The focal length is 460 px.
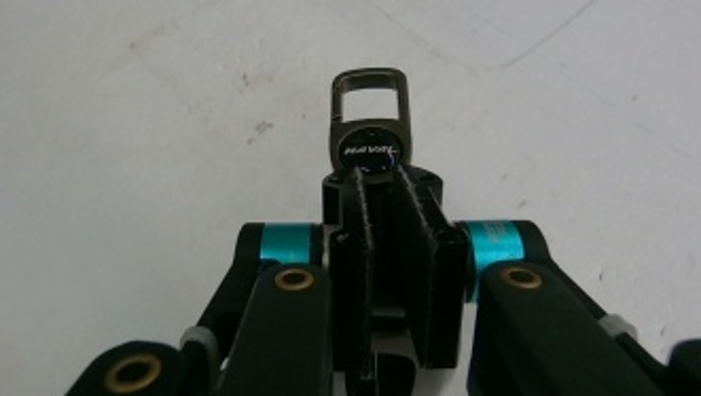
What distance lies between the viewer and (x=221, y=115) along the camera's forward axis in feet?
0.754

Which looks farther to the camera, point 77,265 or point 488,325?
point 77,265

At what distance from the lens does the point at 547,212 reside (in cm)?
20.5

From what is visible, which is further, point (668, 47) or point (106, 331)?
point (668, 47)

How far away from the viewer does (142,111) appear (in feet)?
0.761

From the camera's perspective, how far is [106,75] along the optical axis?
24.4 centimetres

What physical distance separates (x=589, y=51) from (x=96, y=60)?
0.881ft

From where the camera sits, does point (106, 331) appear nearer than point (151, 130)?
Yes

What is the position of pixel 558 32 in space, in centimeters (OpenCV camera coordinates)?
(11.3, -9.0, 25.3)

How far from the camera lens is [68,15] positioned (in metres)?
0.265

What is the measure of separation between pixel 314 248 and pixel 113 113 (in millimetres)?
195

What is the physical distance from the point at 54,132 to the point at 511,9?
256mm

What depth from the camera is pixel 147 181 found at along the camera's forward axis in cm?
21.4

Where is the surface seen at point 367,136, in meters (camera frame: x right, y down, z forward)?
(0.004, -0.017, 0.124)

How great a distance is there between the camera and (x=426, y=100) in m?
0.233

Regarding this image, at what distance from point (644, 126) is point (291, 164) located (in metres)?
0.170

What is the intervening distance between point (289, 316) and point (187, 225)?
155 millimetres

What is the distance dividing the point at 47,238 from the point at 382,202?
0.568 feet

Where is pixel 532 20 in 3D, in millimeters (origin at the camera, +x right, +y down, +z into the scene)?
(101, -99, 257)

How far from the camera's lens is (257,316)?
0.062m

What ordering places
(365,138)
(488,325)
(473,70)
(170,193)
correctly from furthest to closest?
(473,70) → (170,193) → (365,138) → (488,325)

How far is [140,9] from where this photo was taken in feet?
0.874

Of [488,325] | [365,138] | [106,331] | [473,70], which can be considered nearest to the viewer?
[488,325]
